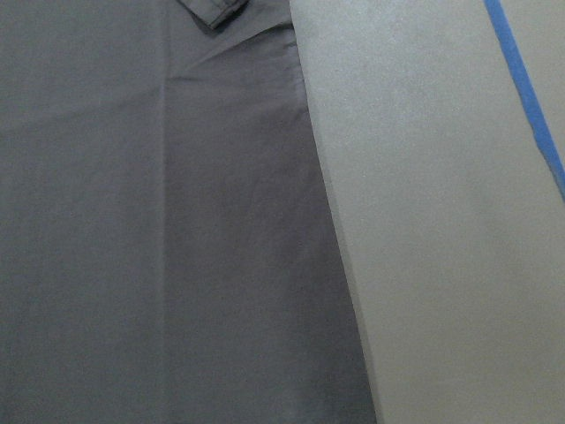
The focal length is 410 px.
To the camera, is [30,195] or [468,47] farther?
[30,195]

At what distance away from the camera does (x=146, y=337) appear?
276 millimetres

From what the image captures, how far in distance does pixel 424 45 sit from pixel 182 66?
0.182 metres

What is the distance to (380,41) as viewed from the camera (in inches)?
11.56

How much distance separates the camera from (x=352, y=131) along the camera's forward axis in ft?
0.925

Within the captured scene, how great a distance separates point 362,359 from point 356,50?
0.212 meters

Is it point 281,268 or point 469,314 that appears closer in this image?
point 469,314

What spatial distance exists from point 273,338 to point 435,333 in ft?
0.324

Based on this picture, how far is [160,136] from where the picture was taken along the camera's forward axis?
12.11 inches

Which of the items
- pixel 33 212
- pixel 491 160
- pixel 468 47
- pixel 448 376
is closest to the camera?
pixel 448 376

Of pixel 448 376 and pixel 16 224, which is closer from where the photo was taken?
pixel 448 376

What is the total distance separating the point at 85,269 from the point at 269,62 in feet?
0.672

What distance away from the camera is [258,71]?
1.012 ft

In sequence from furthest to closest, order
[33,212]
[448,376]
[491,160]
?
[33,212]
[491,160]
[448,376]

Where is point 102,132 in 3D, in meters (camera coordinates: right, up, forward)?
(-0.142, 0.061, 0.321)

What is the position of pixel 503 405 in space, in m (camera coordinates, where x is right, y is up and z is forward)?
(0.123, -0.109, 0.227)

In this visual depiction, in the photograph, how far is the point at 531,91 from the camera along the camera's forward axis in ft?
0.864

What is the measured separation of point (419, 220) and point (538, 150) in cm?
8.5

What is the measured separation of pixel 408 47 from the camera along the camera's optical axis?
11.36 inches

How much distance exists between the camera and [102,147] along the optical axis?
1.042 feet

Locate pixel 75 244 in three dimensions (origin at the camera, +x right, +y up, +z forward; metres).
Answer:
(-0.154, -0.025, 0.302)

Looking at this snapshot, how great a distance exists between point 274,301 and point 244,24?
0.214 meters

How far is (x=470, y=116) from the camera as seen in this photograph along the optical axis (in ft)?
0.880
